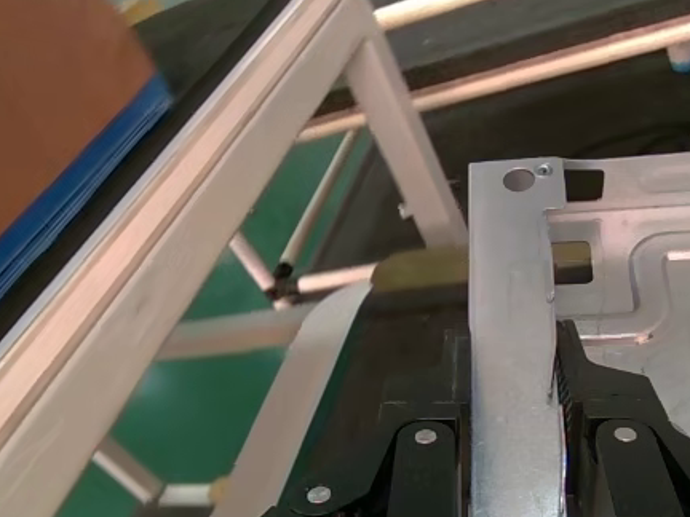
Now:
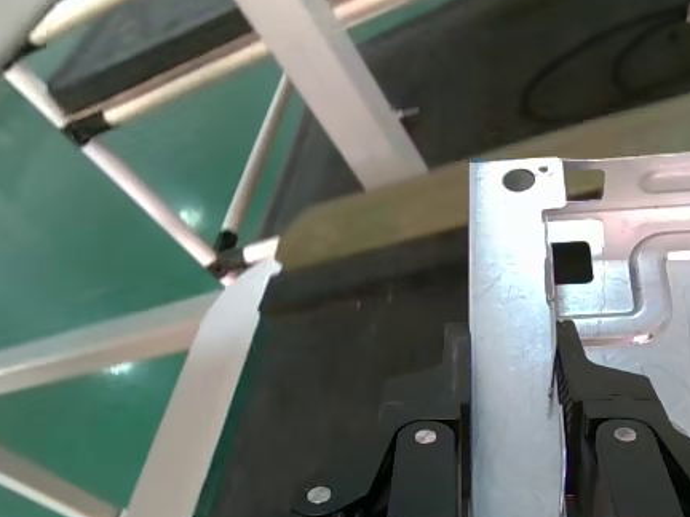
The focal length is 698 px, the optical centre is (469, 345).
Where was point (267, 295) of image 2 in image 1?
[363, 307]
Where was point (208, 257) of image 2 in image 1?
[267, 283]
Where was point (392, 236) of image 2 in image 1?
[452, 278]
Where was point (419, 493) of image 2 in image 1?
on the gripper
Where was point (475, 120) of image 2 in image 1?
hidden
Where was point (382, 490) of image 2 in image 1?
on the gripper
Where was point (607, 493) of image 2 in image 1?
on the gripper
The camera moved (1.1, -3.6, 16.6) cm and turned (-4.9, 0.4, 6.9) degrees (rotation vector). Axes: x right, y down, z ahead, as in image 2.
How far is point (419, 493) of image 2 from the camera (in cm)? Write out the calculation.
In image 1: it moves with the camera, so can't triangulate
Depth by eye ~ 10.8 cm
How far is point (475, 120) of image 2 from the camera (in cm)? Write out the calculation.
In image 1: hidden, so can't triangulate
Depth by eye ~ 106.7 cm
